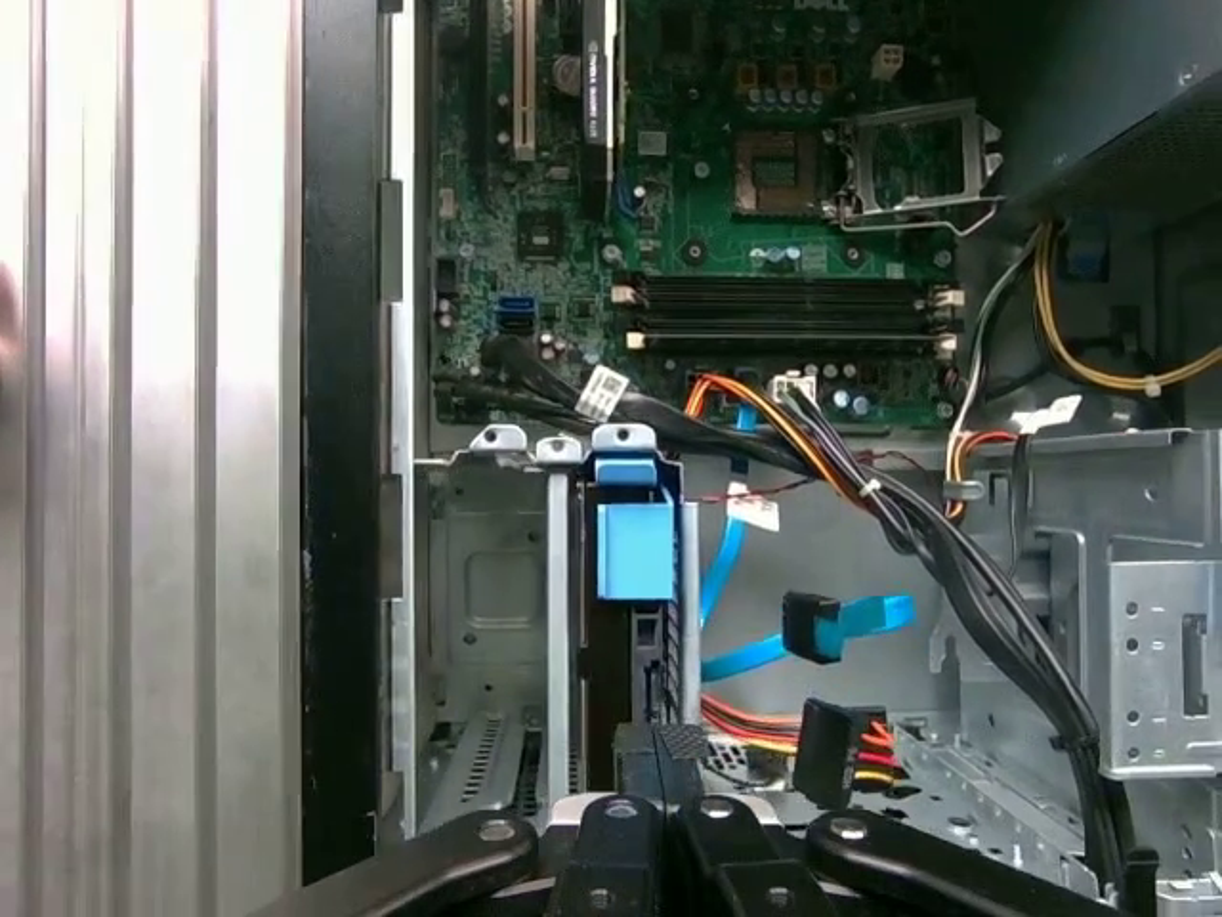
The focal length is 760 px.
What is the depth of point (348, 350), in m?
0.187
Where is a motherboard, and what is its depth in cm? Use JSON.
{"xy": [684, 190], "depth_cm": 35.1}
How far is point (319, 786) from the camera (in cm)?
18.6
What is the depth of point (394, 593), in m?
0.193
